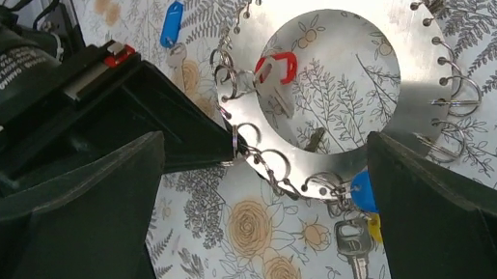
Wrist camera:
**Which one is the hand closer to, the blue-capped key @ <170, 23> or the red-capped key @ <275, 69>?**
red-capped key

